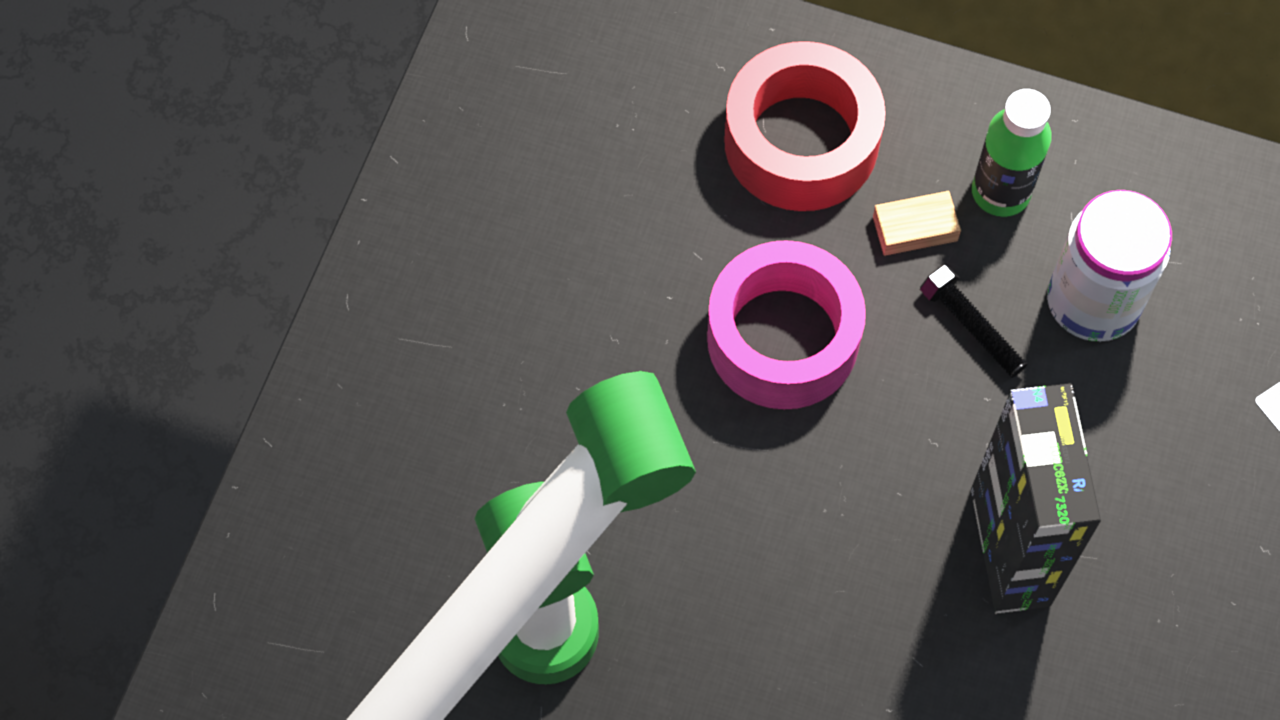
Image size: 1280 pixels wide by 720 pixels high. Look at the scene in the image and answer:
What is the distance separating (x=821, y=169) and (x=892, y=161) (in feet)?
0.266

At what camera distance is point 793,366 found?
5.032 feet

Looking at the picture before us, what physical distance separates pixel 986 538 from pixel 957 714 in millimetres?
120

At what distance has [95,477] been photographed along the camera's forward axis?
2335 mm

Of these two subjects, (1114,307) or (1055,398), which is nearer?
(1055,398)

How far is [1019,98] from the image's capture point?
1.533 m

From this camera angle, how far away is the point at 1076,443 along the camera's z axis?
4.492ft

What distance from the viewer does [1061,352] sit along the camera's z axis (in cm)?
159.0

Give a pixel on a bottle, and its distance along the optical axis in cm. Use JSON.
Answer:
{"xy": [1013, 154], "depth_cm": 155.1}

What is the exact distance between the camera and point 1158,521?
1.541 metres

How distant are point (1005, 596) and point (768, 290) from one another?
11.20 inches

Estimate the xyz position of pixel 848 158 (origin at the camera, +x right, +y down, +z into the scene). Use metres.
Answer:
(0.149, -0.144, 1.596)

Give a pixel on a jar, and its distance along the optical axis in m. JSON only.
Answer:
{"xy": [1109, 265], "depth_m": 1.491}

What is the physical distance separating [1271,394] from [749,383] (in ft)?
1.216

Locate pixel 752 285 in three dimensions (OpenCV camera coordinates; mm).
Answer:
(80, -53, 1584)

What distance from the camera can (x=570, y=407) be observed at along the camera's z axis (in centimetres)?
123.5

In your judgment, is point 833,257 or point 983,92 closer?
point 833,257

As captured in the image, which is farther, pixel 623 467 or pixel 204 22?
pixel 204 22

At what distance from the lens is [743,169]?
1.620 metres
